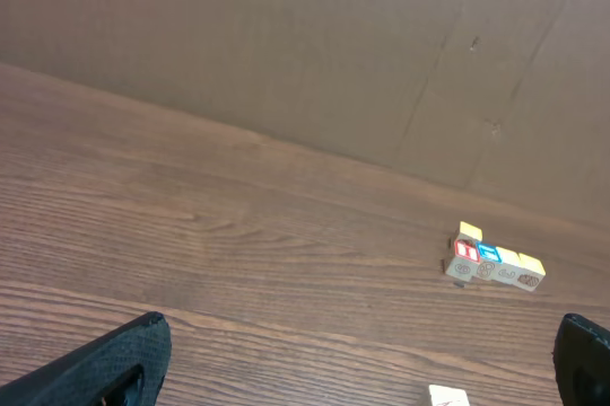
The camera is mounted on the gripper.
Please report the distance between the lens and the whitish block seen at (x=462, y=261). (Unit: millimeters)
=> 418 mm
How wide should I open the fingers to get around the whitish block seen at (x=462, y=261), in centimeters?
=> 3.4 cm
